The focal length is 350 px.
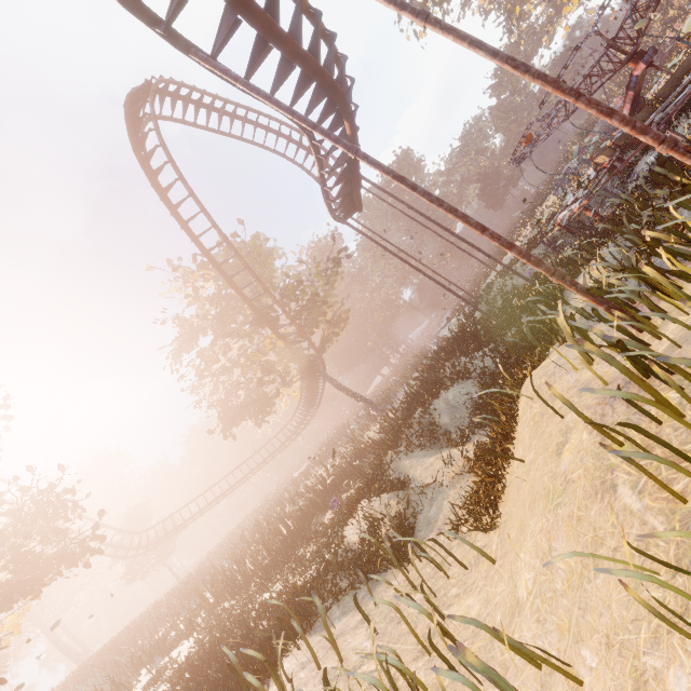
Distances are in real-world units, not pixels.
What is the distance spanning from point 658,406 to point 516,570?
3.07 m

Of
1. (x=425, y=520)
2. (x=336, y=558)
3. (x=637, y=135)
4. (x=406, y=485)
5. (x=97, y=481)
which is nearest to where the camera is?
(x=637, y=135)

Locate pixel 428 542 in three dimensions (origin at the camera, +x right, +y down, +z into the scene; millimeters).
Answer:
(1789, 4268, 7484)

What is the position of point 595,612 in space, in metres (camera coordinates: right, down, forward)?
(2.08, 2.23, 2.88)

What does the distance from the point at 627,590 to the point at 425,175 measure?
77109mm

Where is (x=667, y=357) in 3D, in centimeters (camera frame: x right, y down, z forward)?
(238, 9, 255)

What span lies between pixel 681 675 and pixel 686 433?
1.73 m

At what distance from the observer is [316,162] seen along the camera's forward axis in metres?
12.5

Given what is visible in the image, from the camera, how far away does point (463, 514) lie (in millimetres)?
7016

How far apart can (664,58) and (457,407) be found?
1296 inches

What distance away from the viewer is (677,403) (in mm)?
3168

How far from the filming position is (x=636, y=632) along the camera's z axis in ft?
7.99

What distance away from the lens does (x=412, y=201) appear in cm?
7081

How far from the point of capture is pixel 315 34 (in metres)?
8.34

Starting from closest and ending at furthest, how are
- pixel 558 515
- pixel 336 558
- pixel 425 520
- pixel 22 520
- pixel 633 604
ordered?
pixel 633 604
pixel 558 515
pixel 425 520
pixel 336 558
pixel 22 520

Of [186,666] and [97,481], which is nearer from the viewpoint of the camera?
[186,666]

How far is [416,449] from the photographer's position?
11852mm

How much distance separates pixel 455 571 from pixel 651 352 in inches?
199

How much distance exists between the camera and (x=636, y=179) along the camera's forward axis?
1152cm

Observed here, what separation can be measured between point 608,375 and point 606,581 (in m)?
2.83

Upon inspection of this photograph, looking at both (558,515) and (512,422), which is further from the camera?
(512,422)

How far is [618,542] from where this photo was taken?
2932 mm

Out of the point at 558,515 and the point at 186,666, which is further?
the point at 186,666
